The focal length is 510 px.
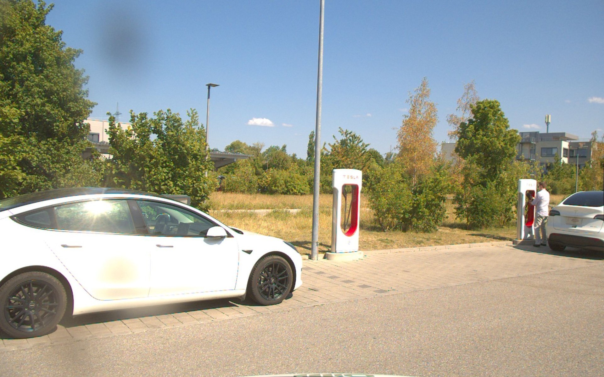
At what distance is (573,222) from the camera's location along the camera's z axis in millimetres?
12889

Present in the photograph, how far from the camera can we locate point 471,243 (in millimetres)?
13653

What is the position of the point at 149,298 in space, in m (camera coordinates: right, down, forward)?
(-1.79, 1.23, 5.78)

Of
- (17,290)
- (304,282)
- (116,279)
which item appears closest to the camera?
(17,290)

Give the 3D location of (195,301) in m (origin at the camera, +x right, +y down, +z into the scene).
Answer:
(-1.34, 1.34, 6.13)

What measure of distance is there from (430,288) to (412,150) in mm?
28697

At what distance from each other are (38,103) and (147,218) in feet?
22.2

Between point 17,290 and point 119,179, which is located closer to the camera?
point 17,290

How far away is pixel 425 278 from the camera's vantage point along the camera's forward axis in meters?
9.04

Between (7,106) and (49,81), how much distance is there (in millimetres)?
1193

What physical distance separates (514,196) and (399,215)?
17.8 feet

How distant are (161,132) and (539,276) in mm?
8450

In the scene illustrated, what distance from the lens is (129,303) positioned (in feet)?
18.8

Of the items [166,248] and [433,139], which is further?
[433,139]

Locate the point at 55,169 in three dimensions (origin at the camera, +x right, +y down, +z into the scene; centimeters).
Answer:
(-575, -35, 1160)

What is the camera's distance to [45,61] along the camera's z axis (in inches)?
462

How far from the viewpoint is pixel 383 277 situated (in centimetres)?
898

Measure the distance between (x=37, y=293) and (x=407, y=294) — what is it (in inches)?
194

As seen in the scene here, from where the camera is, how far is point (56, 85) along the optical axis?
11688 millimetres

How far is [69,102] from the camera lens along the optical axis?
1192 cm

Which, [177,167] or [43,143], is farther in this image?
[43,143]

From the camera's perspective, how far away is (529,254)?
41.6 feet

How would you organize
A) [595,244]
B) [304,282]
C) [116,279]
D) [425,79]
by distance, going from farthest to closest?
[425,79] → [595,244] → [304,282] → [116,279]
